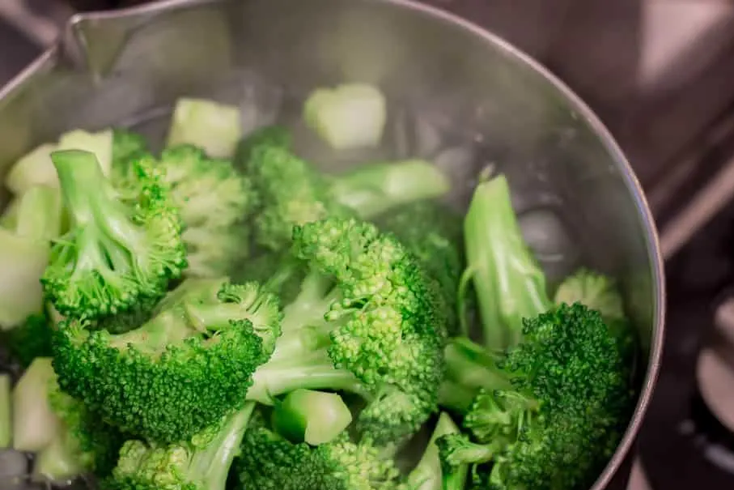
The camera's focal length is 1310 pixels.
I need to know: is the broccoli seen at [360, 328] nearer the camera than the spot at pixel [46, 28] is? Yes or no?
Yes.
Distance of the spot at pixel [138, 249] from the lens in mm?
345
camera to the spot at pixel [245, 305] distance pls
Measure in mm.
340
From where this photo was taken, how far away is the spot at pixel [71, 332] in mm?
330
Measure how far the broccoli seen at [360, 328] and the spot at pixel [71, 332] are from each other. Measure in mm.
73
Report the point-to-point distance between the spot at pixel [46, 28] and the spot at pixel [245, 305]. Measure in mm.
152
